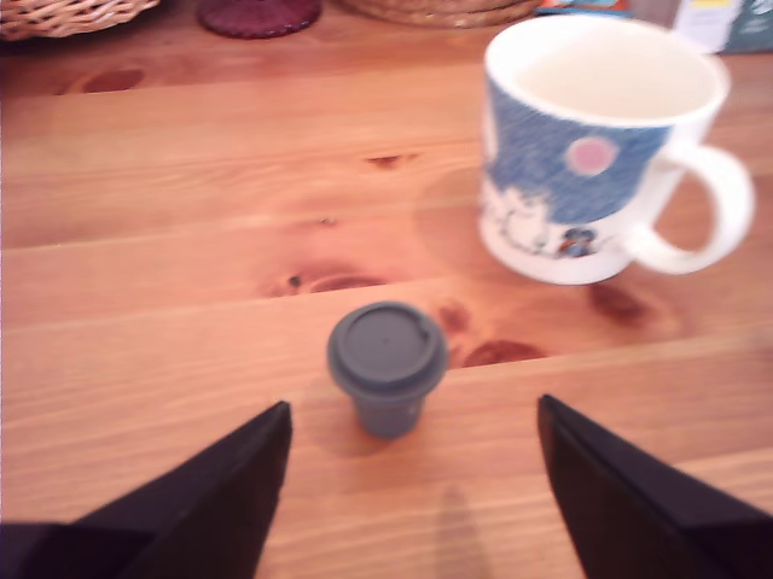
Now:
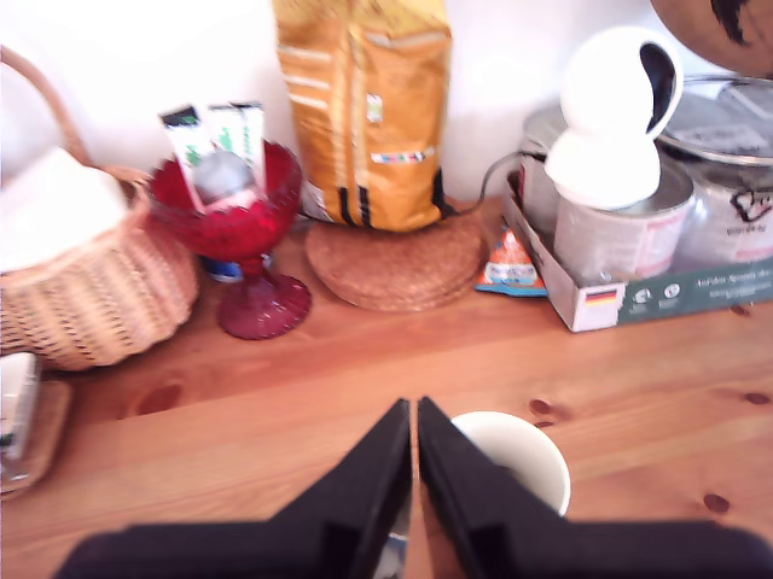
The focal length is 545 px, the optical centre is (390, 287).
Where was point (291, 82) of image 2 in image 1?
out of view
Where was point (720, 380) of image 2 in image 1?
out of view
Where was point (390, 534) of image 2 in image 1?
on the gripper
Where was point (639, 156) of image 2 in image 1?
out of view
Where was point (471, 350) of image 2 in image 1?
hidden
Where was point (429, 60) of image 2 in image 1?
out of view
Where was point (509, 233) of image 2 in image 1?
out of view
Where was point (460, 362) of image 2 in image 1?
hidden
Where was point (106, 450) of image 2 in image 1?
[37, 121]
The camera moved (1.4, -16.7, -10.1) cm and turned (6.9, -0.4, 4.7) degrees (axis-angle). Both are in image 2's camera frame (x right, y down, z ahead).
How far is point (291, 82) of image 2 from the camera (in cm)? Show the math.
Same point in image 1: out of view, so can't triangulate
Depth: about 48.4 cm
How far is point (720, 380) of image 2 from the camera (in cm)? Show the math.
Same point in image 1: out of view, so can't triangulate
Depth: about 44.5 cm
